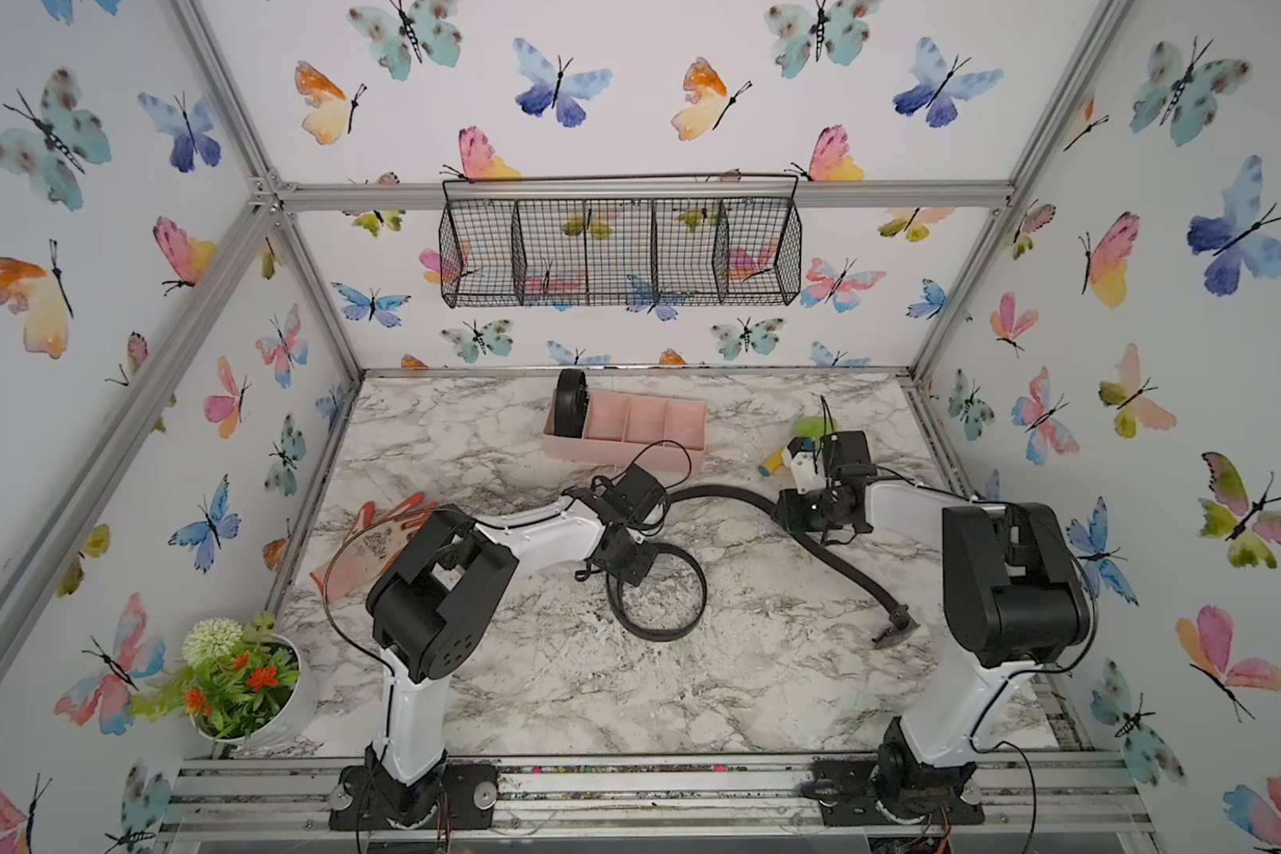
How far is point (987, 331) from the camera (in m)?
1.043
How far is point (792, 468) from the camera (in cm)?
94.1
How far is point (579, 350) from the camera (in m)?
1.264
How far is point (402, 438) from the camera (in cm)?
113.4
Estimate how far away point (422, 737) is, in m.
0.611
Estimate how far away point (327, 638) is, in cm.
88.9
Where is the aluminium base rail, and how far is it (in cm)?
(728, 794), 76.6 cm
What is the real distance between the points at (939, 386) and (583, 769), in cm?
99.7
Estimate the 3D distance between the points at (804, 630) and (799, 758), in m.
0.177
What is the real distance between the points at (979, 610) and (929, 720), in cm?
19.4
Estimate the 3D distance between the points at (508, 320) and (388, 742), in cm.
80.3
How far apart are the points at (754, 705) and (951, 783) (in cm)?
24.3
